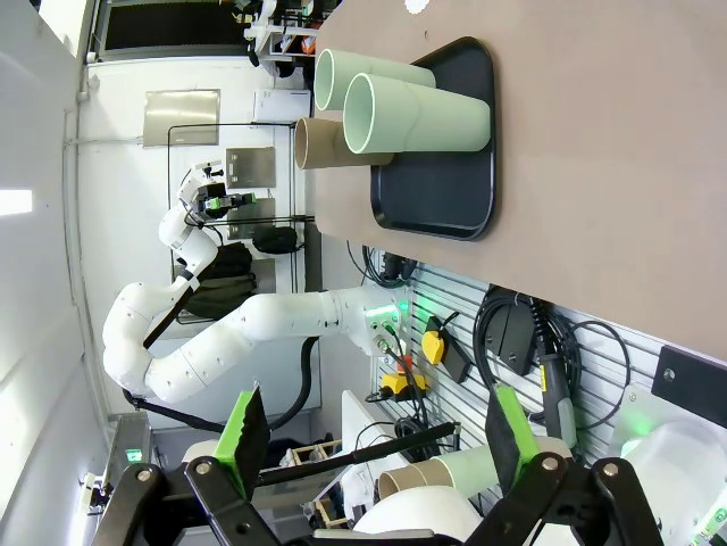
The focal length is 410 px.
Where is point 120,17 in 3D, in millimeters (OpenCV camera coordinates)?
(-2634, -2898, 3152)

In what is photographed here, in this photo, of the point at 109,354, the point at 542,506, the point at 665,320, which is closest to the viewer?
the point at 542,506

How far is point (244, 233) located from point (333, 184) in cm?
341.4

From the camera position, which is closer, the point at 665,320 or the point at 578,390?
the point at 665,320

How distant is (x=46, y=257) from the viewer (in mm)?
2655

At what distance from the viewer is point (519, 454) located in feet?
0.321

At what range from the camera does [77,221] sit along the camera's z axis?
11.018 feet

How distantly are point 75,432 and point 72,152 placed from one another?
264.1cm

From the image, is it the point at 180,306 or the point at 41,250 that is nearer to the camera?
the point at 180,306

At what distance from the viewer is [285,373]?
434.8 cm

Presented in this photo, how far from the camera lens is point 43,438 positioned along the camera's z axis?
2.166 meters

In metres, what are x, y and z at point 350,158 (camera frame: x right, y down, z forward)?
(-0.025, -0.208, 0.643)

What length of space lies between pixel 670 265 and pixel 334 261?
3.533m

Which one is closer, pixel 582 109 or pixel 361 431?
pixel 582 109

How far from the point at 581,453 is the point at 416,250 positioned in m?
0.406

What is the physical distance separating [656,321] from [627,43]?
0.241 meters

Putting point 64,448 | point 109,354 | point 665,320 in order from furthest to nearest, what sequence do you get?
point 64,448 → point 109,354 → point 665,320

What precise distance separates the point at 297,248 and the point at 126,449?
3043mm

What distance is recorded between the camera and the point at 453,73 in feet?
1.602

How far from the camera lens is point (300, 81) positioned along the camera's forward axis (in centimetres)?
397.1

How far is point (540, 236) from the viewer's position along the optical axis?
40.2 cm

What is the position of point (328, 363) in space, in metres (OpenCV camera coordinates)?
(-0.378, 0.771, 4.124)

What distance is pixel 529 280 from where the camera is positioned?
42.3 cm
